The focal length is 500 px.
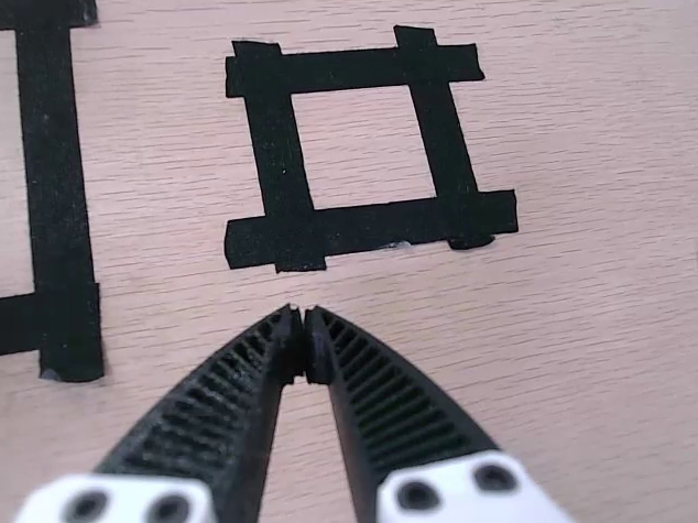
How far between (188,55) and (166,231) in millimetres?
73

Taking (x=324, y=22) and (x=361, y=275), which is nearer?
(x=361, y=275)

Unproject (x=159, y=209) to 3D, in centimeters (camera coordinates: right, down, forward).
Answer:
(-6.8, -1.8, 17.8)

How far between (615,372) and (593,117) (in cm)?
11.2

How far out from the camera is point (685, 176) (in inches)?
8.91

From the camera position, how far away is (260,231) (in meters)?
0.183

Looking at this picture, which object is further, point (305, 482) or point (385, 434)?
point (305, 482)

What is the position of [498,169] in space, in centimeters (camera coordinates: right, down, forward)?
(6.2, -3.9, 20.9)

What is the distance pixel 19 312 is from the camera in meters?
0.160

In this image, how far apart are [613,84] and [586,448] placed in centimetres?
16.2

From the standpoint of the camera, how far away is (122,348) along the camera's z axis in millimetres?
163

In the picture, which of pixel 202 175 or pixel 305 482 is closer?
pixel 305 482

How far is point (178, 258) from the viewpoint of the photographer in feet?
0.573

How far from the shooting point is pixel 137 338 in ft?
0.542

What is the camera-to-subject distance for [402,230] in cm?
19.3

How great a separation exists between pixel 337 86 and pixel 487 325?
113mm

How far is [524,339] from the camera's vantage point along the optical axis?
191 millimetres
